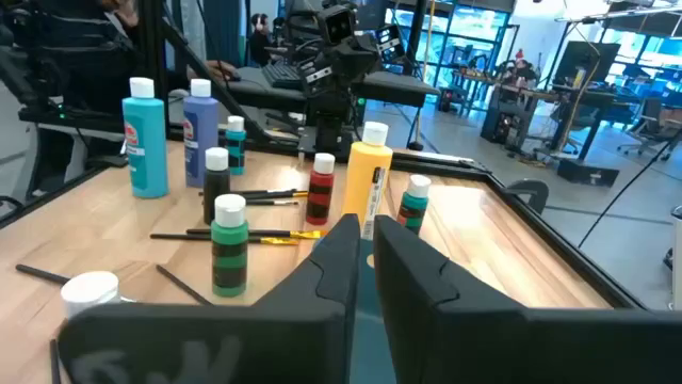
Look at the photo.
Comparing the tall teal bottle near (143,107) with the white cap near (230,203), is it an error to call the tall teal bottle near (143,107) the larger one?
Answer: no
After applying np.flipud to the image, which would appear lower, the small teal bottle near (416,196) or the tall teal bottle near (143,107)?
Answer: the tall teal bottle
Would the white cap near (230,203) fit inside a box that only just holds the tall teal bottle near (143,107)?
Answer: yes
If paper is unrolled rightward across the image from beyond both, which of the small teal bottle near (416,196) or the white cap near (230,203) vanishes under it first?
Answer: the white cap
Sweeping the gripper from the image's left edge toward its right edge, which object does it meet first, the white cap near (230,203) or the small teal bottle near (416,196)?
Answer: the white cap
Would the tall teal bottle near (143,107) have to move leftward in the picture to reach its centre?
Answer: no
